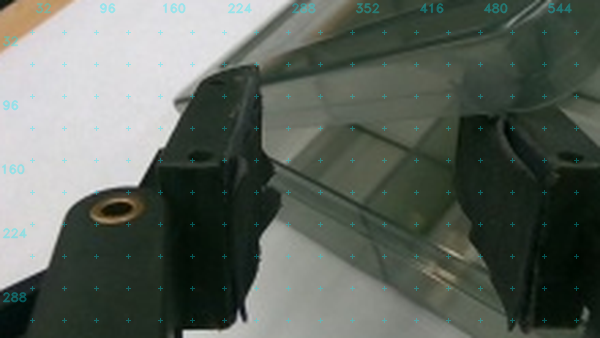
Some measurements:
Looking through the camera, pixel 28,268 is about 8.7 inches away.
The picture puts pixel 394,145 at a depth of 8.2 inches.
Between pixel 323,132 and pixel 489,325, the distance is 3.8 inches.
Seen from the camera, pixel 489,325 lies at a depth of 5.8 inches.
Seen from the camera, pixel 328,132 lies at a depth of 8.6 inches.
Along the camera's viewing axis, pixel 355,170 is 8.1 inches out.
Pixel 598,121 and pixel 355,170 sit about 3.2 inches from each other.
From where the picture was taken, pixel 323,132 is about 8.7 inches away.
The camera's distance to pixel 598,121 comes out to 7.5 inches.
